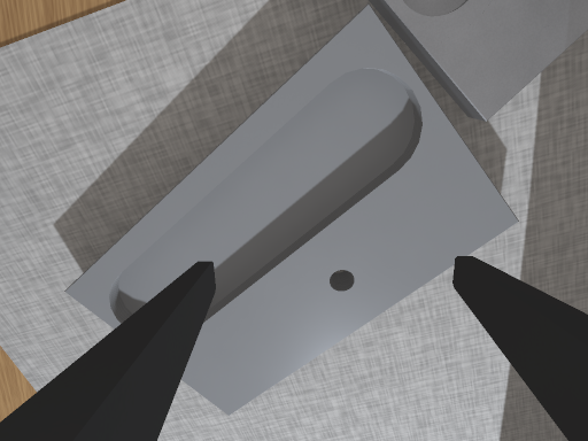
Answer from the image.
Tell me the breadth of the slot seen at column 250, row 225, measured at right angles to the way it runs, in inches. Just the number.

2.1

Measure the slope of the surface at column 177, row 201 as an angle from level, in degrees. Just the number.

0

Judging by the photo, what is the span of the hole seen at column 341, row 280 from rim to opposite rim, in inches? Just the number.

0.6

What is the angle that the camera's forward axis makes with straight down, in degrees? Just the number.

22

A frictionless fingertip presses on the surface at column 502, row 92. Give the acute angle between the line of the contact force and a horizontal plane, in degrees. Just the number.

90

